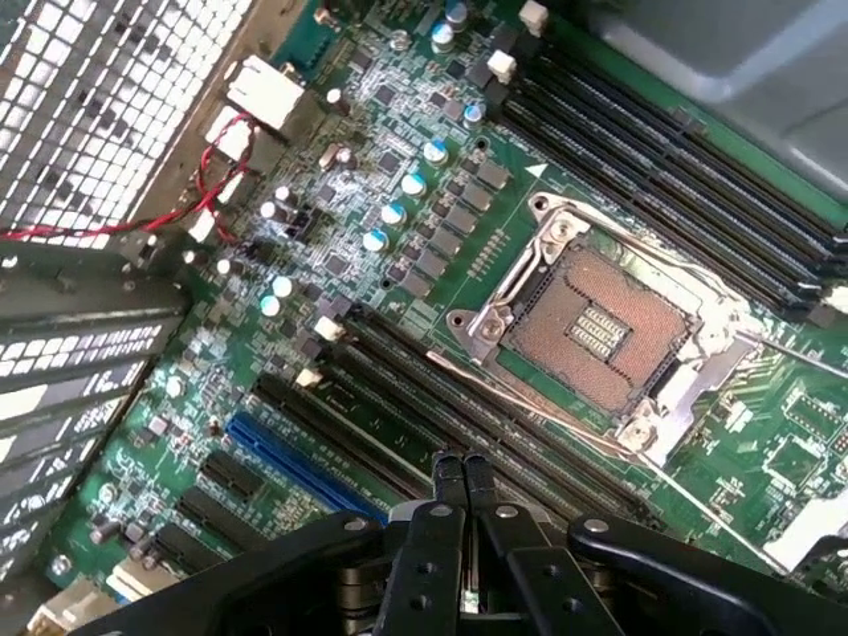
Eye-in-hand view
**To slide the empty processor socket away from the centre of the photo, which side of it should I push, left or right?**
left

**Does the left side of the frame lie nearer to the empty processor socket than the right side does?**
no

